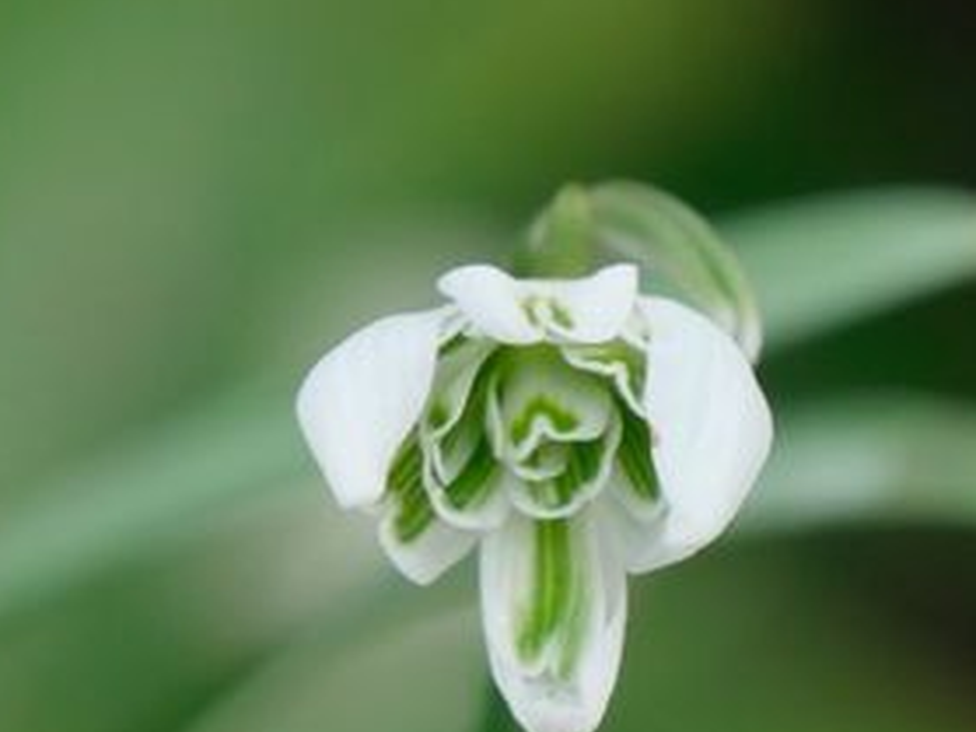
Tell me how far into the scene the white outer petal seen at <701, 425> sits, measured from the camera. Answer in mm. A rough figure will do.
Approximately 275mm
